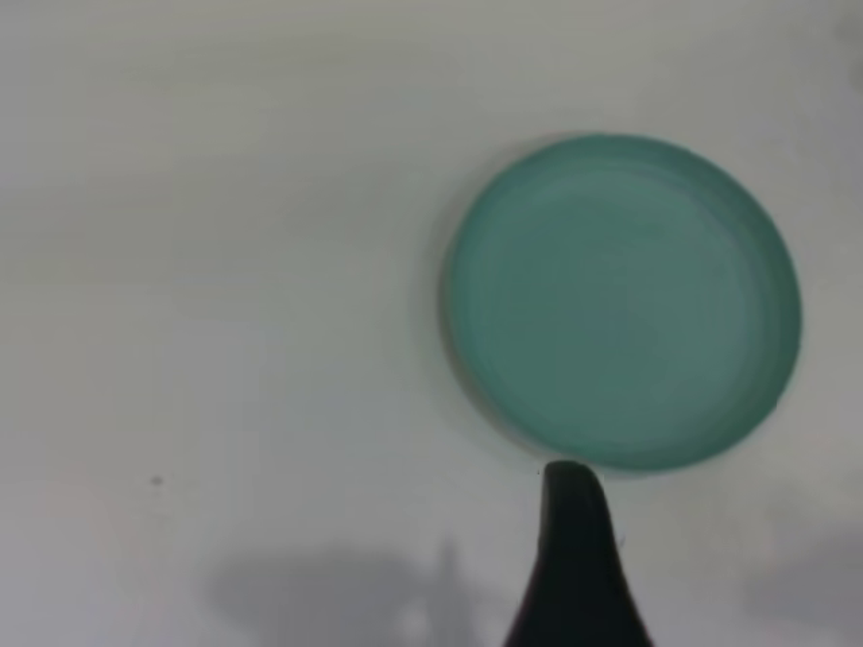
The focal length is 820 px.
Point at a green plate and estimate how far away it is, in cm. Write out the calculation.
Pixel: (622, 302)
Endpoints: (452, 252), (797, 349)
Size in pixels = sqrt((797 - 452)^2 + (349 - 252)^2) = 358 px
Physical size ≈ 20.3 cm
Distance = focal length * physical size / size in pixels = 820 * 20.3 / 358 = 46.5 cm
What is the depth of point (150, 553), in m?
0.427
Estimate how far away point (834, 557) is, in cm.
45.1
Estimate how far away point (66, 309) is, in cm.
46.1
